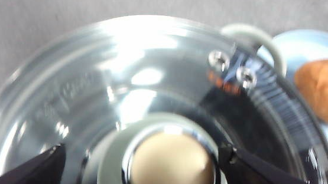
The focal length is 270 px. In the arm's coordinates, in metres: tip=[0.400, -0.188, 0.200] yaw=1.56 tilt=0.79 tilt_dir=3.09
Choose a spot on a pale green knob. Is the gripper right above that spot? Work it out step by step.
Pale green knob: at (171, 175)
Where the gripper would land: (143, 150)
Error right in the image ≈ 0.013 m
Error up in the image ≈ -0.013 m
Image right, in the arm's axes = (cos(yaw), sin(yaw)) = (cos(1.56), sin(1.56)) = (0.011, 1.000)
Image up, in the arm's axes = (-sin(yaw), cos(yaw)) = (-1.000, 0.011)
Move = error right × image right + error up × image up = 0.013 × (0.011, 1.000) + (-0.013) × (-1.000, 0.011) = (0.013, 0.013) m
Target = tip + move = (0.400, -0.188) + (0.013, 0.013) = (0.413, -0.175) m
Distance to move = √(0.013² + 0.013²) = 0.018 m
Lined up (within 0.02 m)? 0.018 < 0.02, so yes
